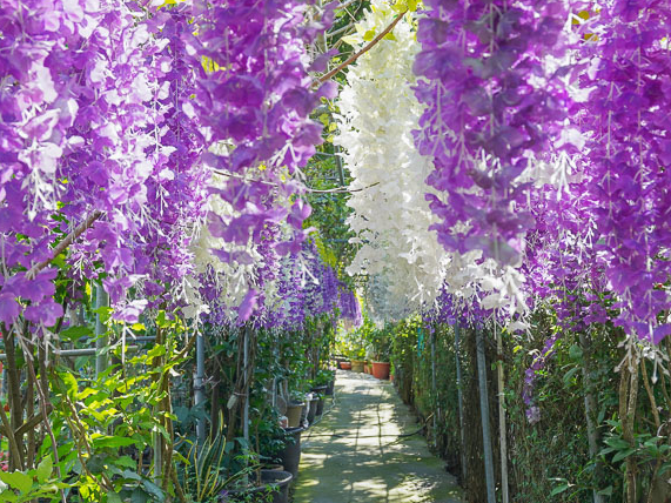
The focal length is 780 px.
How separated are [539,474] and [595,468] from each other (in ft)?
2.84

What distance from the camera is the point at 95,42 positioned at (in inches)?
41.9

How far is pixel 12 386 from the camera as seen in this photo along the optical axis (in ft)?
6.68

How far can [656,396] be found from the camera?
2.70m

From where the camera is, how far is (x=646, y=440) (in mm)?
2464

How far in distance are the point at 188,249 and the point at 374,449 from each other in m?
6.79

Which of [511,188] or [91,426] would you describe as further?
[91,426]

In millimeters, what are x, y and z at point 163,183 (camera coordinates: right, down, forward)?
(-329, -129, 1512)

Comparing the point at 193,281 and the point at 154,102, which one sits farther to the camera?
the point at 193,281

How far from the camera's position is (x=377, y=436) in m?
8.97

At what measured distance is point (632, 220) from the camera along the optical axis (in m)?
0.97

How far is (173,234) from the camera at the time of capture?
5.43 ft

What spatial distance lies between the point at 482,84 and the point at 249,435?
183 inches

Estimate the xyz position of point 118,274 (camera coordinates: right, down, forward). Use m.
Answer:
(-0.37, 0.04, 1.33)

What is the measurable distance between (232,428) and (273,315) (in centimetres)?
76

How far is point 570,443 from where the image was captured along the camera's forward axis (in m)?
3.24

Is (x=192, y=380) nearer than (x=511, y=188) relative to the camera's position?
No

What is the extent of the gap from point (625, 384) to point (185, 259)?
1600 mm

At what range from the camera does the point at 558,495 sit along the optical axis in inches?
137

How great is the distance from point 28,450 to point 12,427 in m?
0.10

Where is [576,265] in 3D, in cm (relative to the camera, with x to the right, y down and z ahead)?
(75, 4, 243)

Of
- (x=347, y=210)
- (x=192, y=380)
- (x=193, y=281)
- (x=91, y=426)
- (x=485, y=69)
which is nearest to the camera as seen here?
(x=485, y=69)

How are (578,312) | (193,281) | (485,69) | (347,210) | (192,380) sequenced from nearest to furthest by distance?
(485,69), (193,281), (578,312), (192,380), (347,210)
